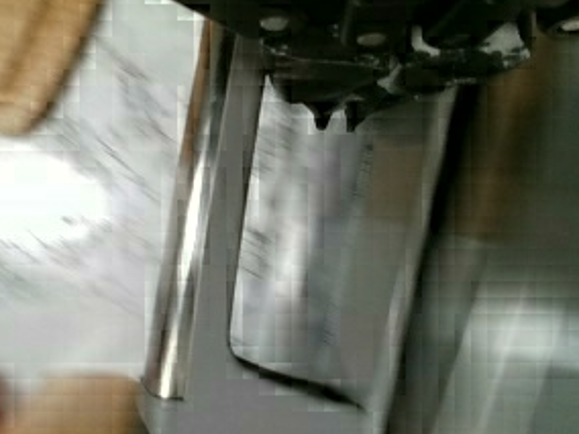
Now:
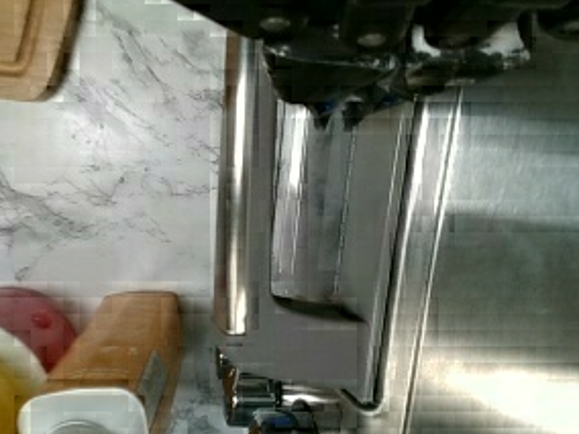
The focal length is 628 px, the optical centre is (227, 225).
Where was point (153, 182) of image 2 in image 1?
[135, 245]
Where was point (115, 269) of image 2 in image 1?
[70, 347]
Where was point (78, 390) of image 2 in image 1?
out of view
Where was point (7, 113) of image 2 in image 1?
out of view
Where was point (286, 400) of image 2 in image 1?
out of view
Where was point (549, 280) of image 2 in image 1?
out of view
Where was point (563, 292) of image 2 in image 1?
out of view
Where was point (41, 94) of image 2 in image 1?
[20, 127]
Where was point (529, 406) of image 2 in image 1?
out of view
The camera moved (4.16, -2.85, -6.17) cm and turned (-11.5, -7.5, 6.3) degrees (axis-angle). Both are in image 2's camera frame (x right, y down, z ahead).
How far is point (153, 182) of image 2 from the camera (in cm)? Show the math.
In image 1: (135, 245)
Lens distortion: small
Corrected for the turn = (135, 245) rotated by (11.5, 7.5, -6.3) degrees = (213, 124)
Shift in x = 213 − 153 = 60 px
Pixels from centre = 213 − 227 = -14 px
Depth = (focal length × move right − pixels from centre × move ahead) ÷ shift = (628 × 4.16 − (-14) × (-6.17)) ÷ 60 = (2612.48 − 86.38) ÷ 60 = 2526.1 ÷ 60 = 42.1 cm
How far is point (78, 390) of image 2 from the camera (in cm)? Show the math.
In image 1: out of view, so can't triangulate
Depth ≈ 28.1 cm
